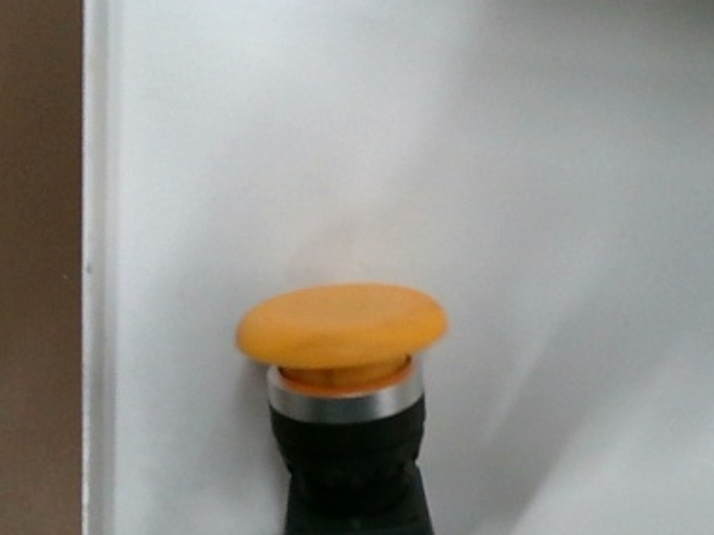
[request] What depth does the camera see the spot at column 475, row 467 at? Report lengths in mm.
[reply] It's roughly 175 mm from the lens.
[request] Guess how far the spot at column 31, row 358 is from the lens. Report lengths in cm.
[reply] Depth: 18 cm.
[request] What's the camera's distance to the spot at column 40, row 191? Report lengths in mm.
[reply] Close to 178 mm.
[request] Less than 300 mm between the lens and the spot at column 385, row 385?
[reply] yes
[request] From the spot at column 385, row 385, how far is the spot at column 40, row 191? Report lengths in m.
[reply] Somewhere around 0.10 m.
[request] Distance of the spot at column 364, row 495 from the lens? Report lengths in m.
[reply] I'd say 0.13 m.
